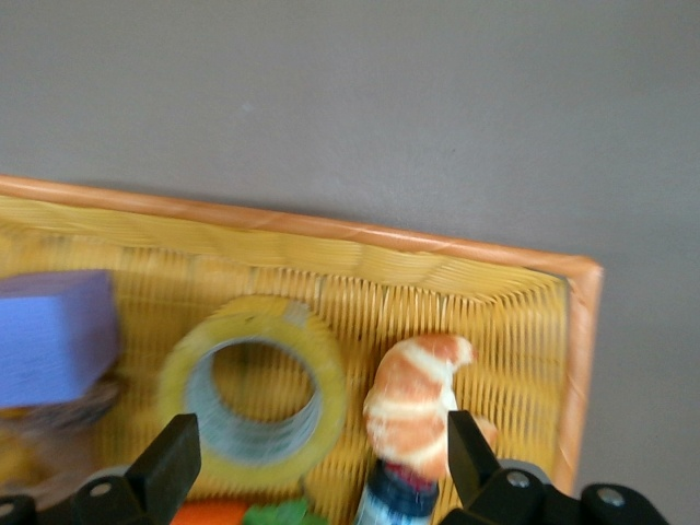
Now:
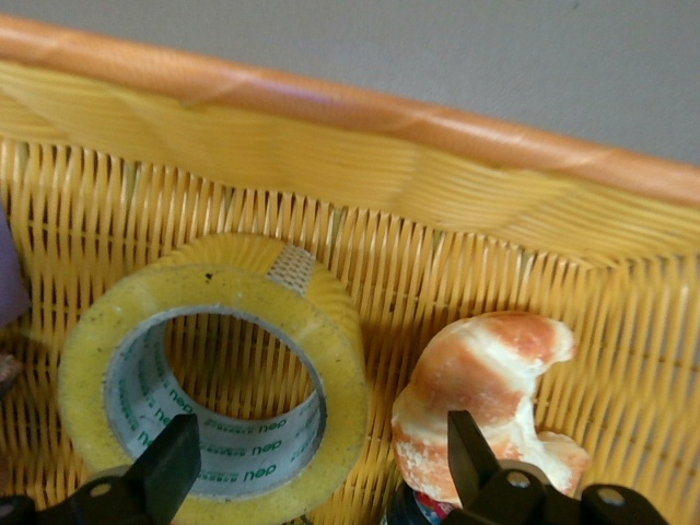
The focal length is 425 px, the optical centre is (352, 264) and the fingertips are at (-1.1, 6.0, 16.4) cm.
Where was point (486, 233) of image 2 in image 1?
[414, 285]
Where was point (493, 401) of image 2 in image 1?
[422, 389]
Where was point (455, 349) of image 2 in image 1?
[397, 357]
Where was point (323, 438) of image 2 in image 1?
[319, 417]
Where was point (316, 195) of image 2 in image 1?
[307, 268]
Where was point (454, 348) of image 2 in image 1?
[397, 357]
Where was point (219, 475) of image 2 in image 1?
[252, 453]
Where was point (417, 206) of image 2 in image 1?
[368, 272]
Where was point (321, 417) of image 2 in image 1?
[317, 404]
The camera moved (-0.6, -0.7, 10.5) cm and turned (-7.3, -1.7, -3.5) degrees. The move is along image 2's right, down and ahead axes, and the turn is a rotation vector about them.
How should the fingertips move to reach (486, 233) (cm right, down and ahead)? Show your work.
Same point in image 1: (414, 285)
Lens distortion: small
Without the rotation = (414, 285) rotated by (7.3, 1.7, 3.5) degrees = (427, 235)
Parallax in x = 427 − 486 = -59 px
Pixels from centre = 427 − 352 = 75 px
Depth = (focal length × move right − pixels from centre × move ahead) ÷ parallax = (425 × (-0.6) − 75 × 10.5) ÷ (-59) = (-255 − 787.5) ÷ (-59) = -1042.5 ÷ (-59) = 17.7 cm
Right of the camera = (x − centre x) × depth ÷ focal length = (486 − 352) × 17.7 ÷ 425 = 5.6 cm
Down from the camera = (y − centre y) × depth ÷ focal length = (233 − 264) × 17.7 ÷ 425 = -1.3 cm
Offset = (right, down, depth) − fingertips = (5.6, -1.3, 17.7) − (-1.1, 6.0, 16.4) = (6.7, -7.3, 1.3) cm
Between the fingers? no
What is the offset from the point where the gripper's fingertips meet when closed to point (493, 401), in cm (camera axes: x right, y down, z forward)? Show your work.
Same point in image 1: (422, 389)
Lens distortion: small
Without the rotation = (422, 389) rotated by (7.3, 1.7, 3.5) degrees = (427, 337)
Parallax in x = 427 − 493 = -66 px
Pixels from centre = 427 − 352 = 75 px
Depth = (focal length × move right − pixels from centre × move ahead) ÷ parallax = (425 × (-0.6) − 75 × 10.5) ÷ (-66) = (-255 − 787.5) ÷ (-66) = -1042.5 ÷ (-66) = 15.8 cm
Right of the camera = (x − centre x) × depth ÷ focal length = (493 − 352) × 15.8 ÷ 425 = 5.2 cm
Down from the camera = (y − centre y) × depth ÷ focal length = (401 − 264) × 15.8 ÷ 425 = 5.1 cm
Offset = (right, down, depth) − fingertips = (5.2, 5.1, 15.8) − (-1.1, 6.0, 16.4) = (6.3, -0.9, -0.6) cm
Between the fingers? no
